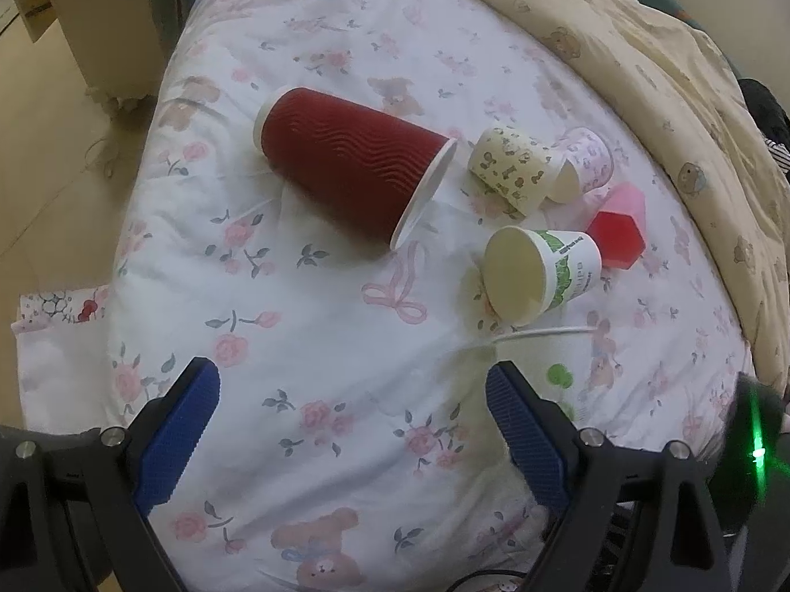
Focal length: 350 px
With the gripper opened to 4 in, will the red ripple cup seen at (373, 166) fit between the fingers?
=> Yes.
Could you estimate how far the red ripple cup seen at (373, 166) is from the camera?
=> 19.8 cm.
